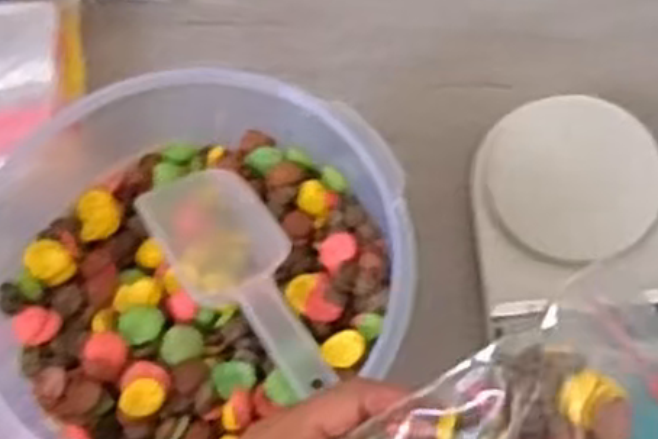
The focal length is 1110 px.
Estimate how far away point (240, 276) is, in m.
0.545
